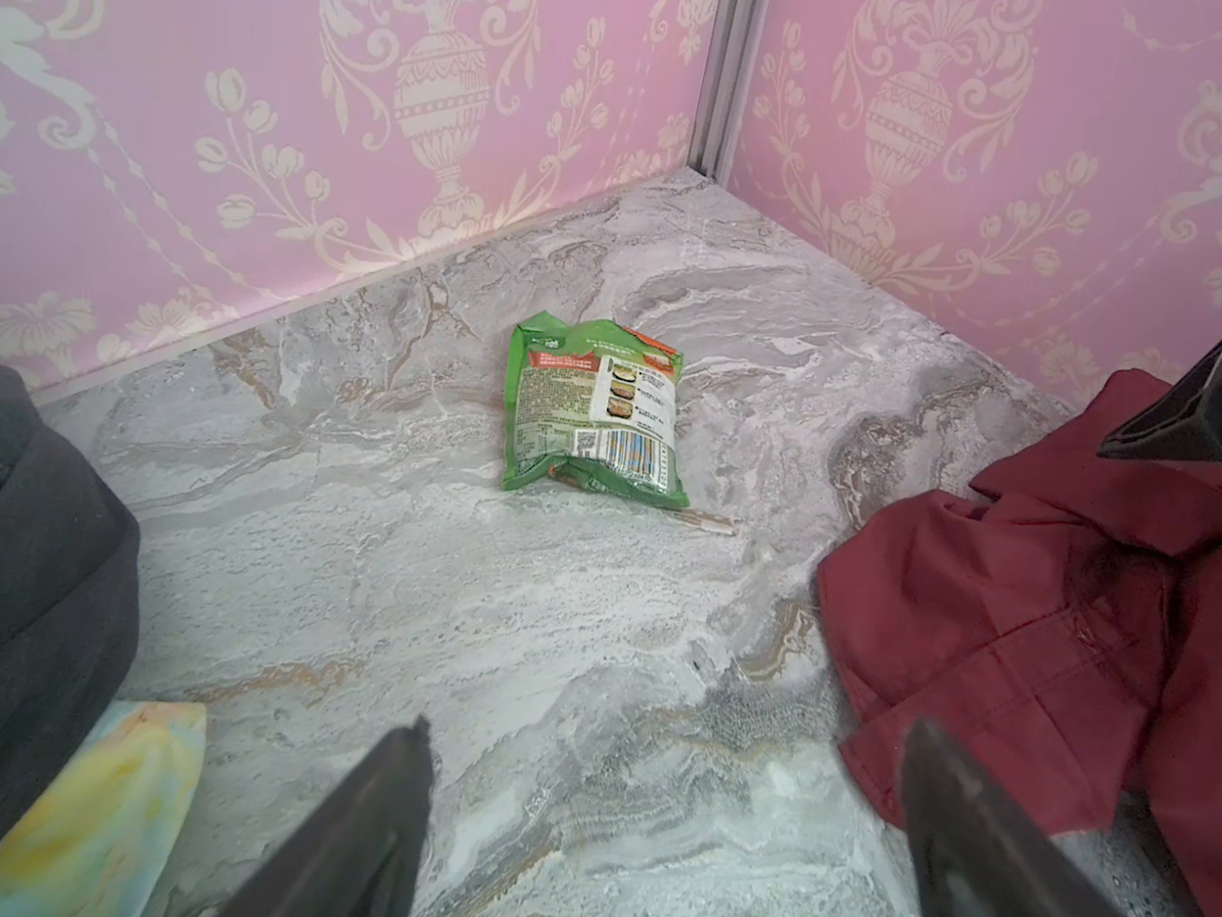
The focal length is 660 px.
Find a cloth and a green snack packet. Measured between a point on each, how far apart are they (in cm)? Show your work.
Cloth: at (1088, 616), depth ≈ 32.7 cm
Green snack packet: at (591, 379), depth ≈ 42.7 cm
Gap across the image ≈ 28.1 cm
Depth gap = 42.7 − 32.7 = 10.0 cm
Total distance = √(gap across the image² + depth gap²) = √(28.1² + 10.0²) = 29.8 cm
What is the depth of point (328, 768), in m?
0.284
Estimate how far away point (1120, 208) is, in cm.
51.8
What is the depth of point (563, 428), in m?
0.400
